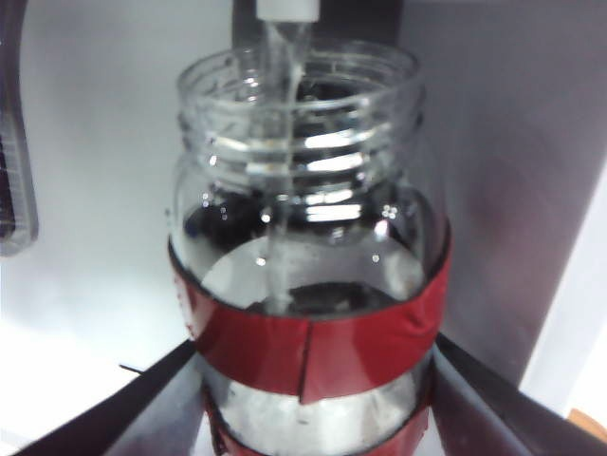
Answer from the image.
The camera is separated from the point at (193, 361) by 9 cm.
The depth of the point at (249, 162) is 8 cm.
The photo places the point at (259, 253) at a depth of 8 cm.
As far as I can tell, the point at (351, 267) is 8 cm from the camera.
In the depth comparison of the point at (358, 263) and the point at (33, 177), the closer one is the point at (358, 263).
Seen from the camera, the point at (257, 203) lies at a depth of 8 cm.
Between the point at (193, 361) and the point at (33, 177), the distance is 11 cm.
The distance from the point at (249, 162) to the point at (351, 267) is 3 cm.
